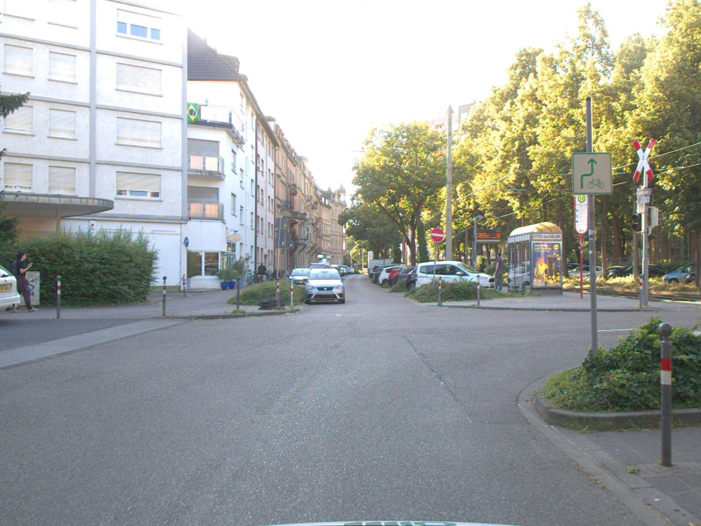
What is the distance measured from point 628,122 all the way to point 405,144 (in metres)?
19.1

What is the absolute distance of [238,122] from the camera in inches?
1984

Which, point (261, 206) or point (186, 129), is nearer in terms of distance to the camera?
point (186, 129)

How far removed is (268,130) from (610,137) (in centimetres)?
4084

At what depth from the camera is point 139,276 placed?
2706cm

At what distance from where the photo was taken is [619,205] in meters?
54.4

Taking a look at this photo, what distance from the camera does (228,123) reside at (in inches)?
1871

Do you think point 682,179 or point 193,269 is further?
point 193,269

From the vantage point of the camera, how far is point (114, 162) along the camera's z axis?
39.8 metres

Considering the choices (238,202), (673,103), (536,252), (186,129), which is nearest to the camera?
(536,252)

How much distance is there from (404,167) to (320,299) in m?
21.7

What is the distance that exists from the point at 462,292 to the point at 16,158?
24151mm

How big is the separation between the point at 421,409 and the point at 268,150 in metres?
71.0

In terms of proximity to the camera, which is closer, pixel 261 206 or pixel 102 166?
pixel 102 166

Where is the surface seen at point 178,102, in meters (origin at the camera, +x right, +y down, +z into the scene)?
(-10.17, -9.03, 41.93)

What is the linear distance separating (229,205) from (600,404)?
144 feet

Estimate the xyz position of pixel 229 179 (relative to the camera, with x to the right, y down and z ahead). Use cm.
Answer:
(-836, -550, 4920)

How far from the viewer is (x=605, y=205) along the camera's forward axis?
47811 mm

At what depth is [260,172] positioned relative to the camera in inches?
2645

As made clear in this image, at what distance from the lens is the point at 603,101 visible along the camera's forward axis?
3988cm

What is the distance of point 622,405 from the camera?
6.74 meters

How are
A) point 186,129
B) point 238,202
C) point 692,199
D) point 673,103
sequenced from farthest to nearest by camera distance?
point 238,202, point 186,129, point 692,199, point 673,103

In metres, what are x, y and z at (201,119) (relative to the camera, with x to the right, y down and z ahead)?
(-9.70, -8.97, 46.33)
